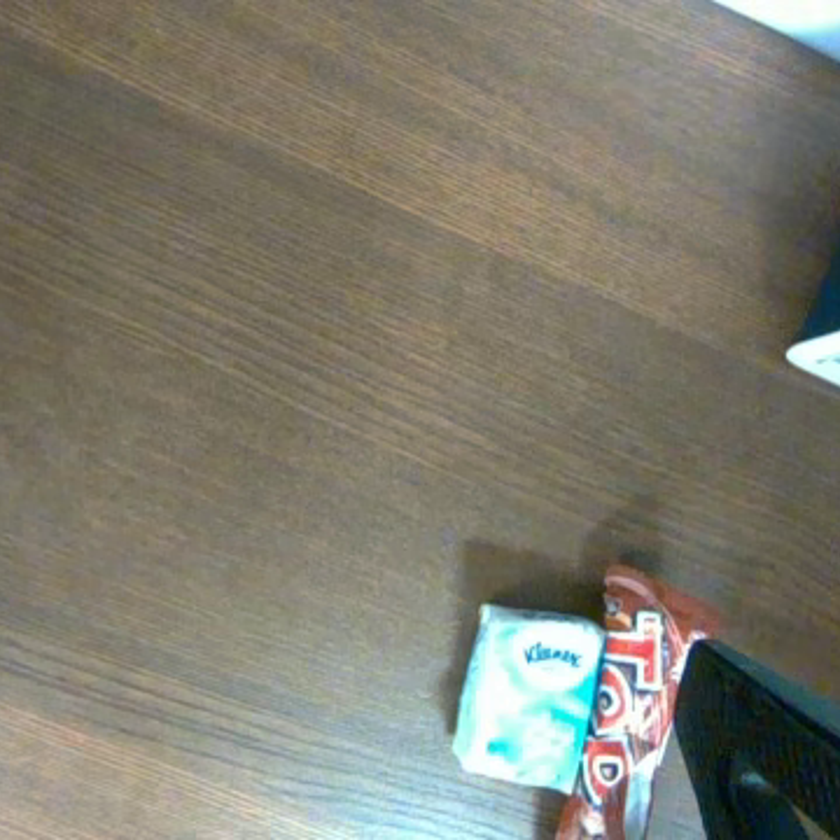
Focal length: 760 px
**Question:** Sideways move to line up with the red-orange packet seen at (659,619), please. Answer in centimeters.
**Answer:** right: 15.5

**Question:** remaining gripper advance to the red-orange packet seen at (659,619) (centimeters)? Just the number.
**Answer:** 19.2

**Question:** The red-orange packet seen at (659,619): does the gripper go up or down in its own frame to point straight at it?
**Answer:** down

